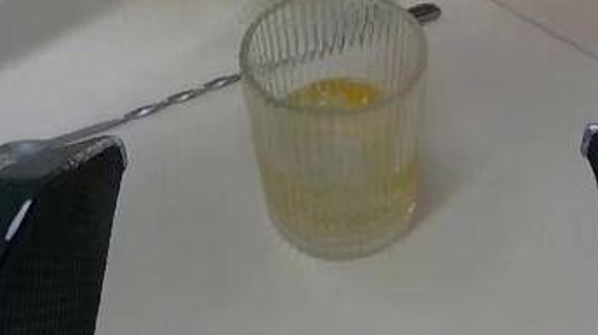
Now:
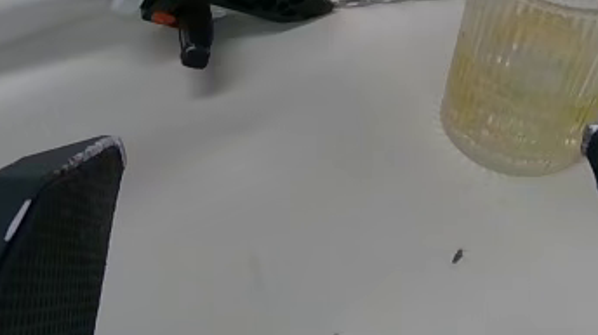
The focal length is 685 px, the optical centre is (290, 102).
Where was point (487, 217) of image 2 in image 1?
[316, 316]
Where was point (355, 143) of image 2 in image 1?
[177, 255]
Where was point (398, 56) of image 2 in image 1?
[222, 141]
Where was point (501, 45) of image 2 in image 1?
[283, 149]
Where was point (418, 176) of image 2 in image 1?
[243, 281]
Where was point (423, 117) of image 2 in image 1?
[248, 209]
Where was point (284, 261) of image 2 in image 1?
out of view
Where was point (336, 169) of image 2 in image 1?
[157, 291]
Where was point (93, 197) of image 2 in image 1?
on the gripper
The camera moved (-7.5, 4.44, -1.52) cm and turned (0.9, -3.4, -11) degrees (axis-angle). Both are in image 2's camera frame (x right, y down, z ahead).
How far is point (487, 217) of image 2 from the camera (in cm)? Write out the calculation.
Same point in image 1: (316, 316)
Lens distortion: small
With the camera's turn undone = (316, 316) rotated by (-0.9, 3.4, 11) degrees = (314, 333)
Parallax in x = 314 - 487 = -173 px
Pixels from centre = 314 - 290 = 24 px
Depth = (focal length × move right - pixels from centre × move ahead) / parallax = (685 × (-7.5) - 24 × (-1.52)) / (-173) = (-5137.5 - (-36.48)) / (-173) = -5101.02 / (-173) = 29.5 cm
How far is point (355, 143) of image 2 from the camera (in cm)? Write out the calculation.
Same point in image 1: (177, 255)
Lens distortion: small
With the camera's turn undone = (177, 255) rotated by (-0.9, 3.4, 11) degrees = (190, 244)
Parallax in x = 190 - 355 = -165 px
Pixels from centre = 190 - 290 = -100 px
Depth = (focal length × move right - pixels from centre × move ahead) / parallax = (685 × (-7.5) - (-100) × (-1.52)) / (-165) = (-5137.5 - 152) / (-165) = -5289.5 / (-165) = 32.1 cm
